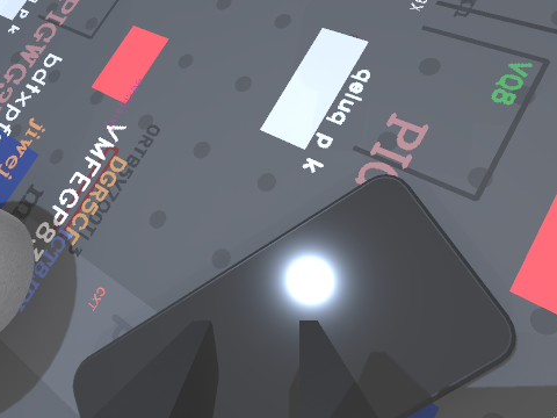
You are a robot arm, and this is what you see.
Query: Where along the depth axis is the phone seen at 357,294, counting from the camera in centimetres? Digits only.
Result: 13.2
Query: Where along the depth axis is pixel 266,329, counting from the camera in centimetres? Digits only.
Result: 13.7
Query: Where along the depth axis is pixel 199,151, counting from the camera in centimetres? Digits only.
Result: 17.7
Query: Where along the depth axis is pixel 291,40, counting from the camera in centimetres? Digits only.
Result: 18.1
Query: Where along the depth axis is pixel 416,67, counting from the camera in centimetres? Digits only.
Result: 15.9
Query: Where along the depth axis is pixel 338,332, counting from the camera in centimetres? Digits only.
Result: 13.0
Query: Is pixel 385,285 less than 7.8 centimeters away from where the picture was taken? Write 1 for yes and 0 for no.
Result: 0
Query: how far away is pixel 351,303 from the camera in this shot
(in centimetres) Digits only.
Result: 13.2
